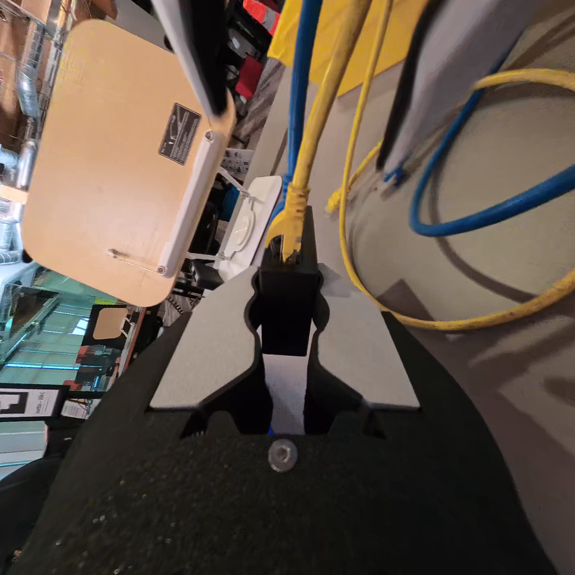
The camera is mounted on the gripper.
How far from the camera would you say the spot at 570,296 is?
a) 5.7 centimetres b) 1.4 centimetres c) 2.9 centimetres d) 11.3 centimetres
d)

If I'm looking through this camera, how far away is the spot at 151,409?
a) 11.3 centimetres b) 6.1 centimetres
b)

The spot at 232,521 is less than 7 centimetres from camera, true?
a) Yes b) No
a)

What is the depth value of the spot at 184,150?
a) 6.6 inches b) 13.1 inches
b)

